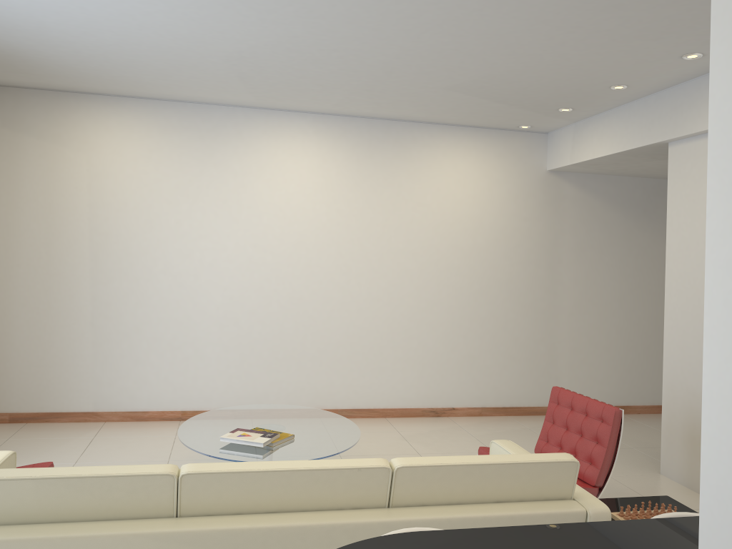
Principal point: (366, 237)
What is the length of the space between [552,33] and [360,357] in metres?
3.87

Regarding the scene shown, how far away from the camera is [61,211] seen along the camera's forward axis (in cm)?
611

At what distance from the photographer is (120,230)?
20.4ft

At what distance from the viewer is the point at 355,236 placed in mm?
6710

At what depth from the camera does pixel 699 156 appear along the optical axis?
16.3ft

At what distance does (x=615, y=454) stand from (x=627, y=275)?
3.83 meters

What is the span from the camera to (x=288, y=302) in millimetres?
6546

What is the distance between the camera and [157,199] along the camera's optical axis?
248 inches

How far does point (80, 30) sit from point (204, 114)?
2.04 metres

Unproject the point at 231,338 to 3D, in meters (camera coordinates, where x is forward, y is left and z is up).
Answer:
(6.42, 1.36, -1.03)

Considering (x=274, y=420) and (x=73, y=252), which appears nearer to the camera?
(x=274, y=420)

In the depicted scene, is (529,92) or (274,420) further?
(529,92)

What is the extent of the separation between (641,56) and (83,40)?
4.01m

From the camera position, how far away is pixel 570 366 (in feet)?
23.6

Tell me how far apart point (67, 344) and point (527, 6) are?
201 inches

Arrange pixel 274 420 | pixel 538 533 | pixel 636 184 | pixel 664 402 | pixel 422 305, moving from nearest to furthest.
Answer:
pixel 538 533 → pixel 274 420 → pixel 664 402 → pixel 422 305 → pixel 636 184

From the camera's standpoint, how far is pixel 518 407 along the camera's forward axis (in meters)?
7.05

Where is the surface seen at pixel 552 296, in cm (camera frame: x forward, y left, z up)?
(717, -211, -67)

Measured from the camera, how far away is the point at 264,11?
12.9 ft

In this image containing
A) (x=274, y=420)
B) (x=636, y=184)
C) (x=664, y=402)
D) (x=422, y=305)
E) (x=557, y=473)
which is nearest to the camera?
(x=557, y=473)

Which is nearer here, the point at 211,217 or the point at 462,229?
the point at 211,217

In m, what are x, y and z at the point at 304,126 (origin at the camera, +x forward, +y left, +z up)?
(6.62, 0.65, 1.15)

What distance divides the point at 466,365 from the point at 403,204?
189 cm
